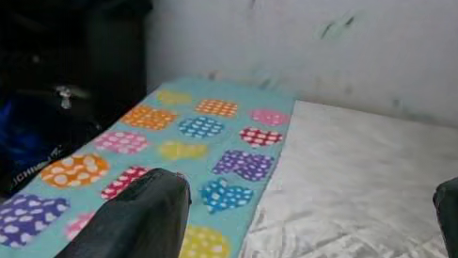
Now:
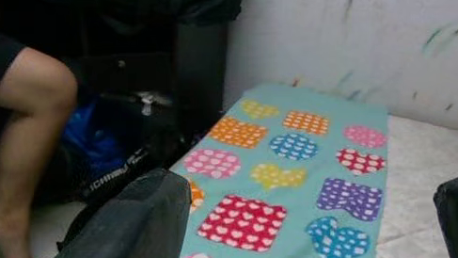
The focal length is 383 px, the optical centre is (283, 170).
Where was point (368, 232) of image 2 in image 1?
[253, 188]
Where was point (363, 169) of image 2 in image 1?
[262, 143]
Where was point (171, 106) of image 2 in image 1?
[89, 99]
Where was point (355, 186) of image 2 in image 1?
[251, 156]
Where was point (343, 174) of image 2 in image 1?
[243, 147]
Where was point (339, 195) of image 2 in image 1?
[235, 163]
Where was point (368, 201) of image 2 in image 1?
[260, 167]
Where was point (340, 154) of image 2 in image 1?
[243, 132]
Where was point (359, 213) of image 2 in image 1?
[250, 175]
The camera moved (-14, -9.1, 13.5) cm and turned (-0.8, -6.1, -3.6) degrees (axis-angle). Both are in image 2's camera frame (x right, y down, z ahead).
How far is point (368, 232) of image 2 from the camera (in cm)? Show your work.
Match in image 1: (253, 188)
Lens distortion: small
With the camera's turn undone = (253, 188) rotated by (0.8, 6.1, 3.6) degrees = (293, 182)
Shift in x = 293 - 368 = -75 px
Pixels from centre = 293 - 283 = 10 px
Depth = (focal length * move right - pixels from centre * move ahead) / shift = (383 * (-14) - 10 * 13.5) / (-75) = (-5362 - 135) / (-75) = -5497 / (-75) = 73.3 cm
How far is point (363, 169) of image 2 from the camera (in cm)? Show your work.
Match in image 1: (262, 143)
Lens distortion: small
With the camera's turn undone = (262, 143) rotated by (0.8, 6.1, 3.6) degrees = (305, 138)
Shift in x = 305 - 363 = -58 px
Pixels from centre = 305 - 283 = 22 px
Depth = (focal length * move right - pixels from centre * move ahead) / shift = (383 * (-14) - 22 * 13.5) / (-58) = (-5362 - 297) / (-58) = -5659 / (-58) = 97.6 cm
